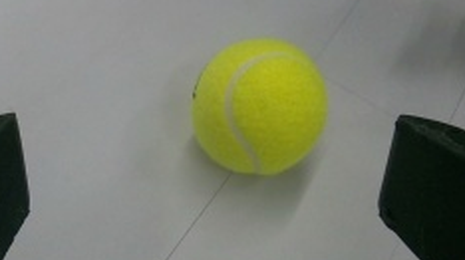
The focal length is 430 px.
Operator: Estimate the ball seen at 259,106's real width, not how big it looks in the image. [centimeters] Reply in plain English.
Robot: The ball seen at 259,106 has a width of 6.2 cm.
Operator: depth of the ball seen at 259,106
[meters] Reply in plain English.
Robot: Seen from the camera, the ball seen at 259,106 lies at a depth of 0.185 m.
